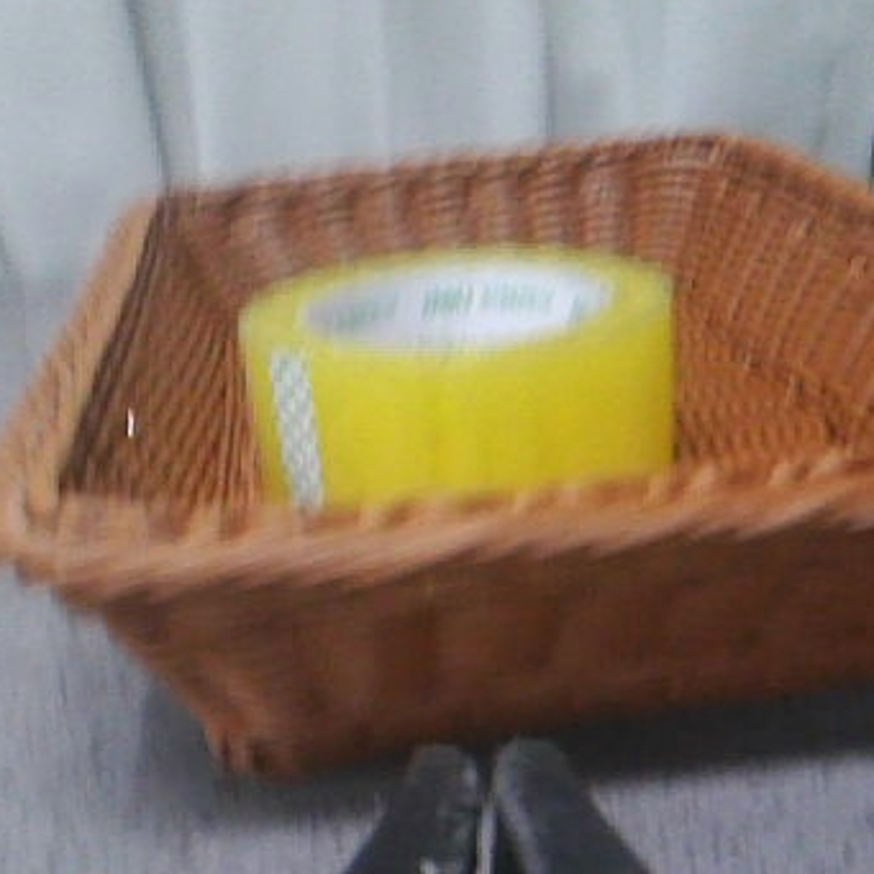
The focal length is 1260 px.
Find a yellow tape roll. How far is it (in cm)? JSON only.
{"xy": [444, 370], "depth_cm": 27.3}
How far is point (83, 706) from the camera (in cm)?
27.4
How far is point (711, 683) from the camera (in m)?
0.251
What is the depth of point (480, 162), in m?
0.488
